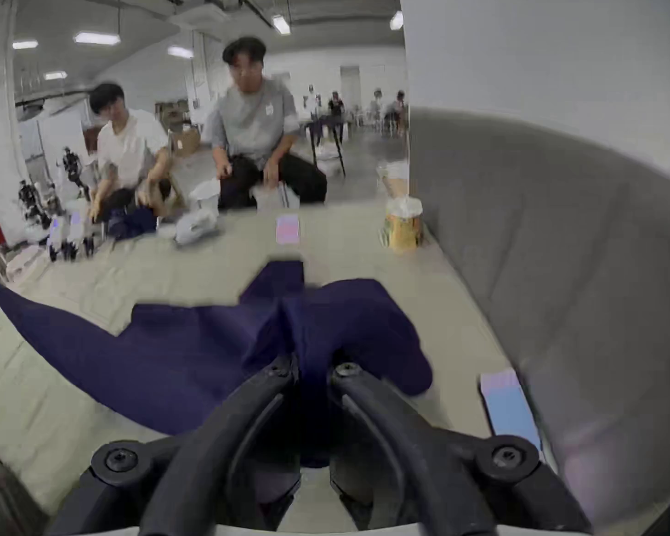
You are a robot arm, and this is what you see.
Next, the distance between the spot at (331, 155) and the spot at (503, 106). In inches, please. 107.2 in.
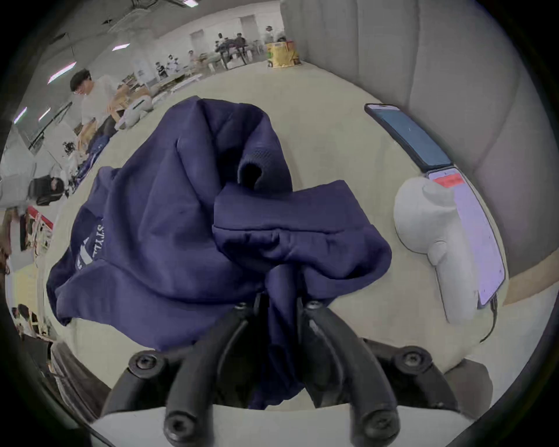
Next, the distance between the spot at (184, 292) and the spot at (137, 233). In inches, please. 3.3 in.
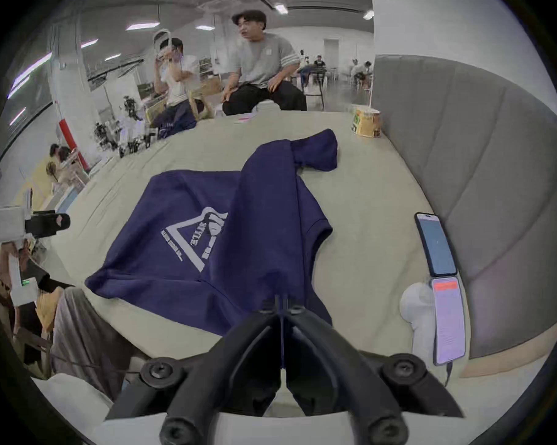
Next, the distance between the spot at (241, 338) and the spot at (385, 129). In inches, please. 33.1 in.
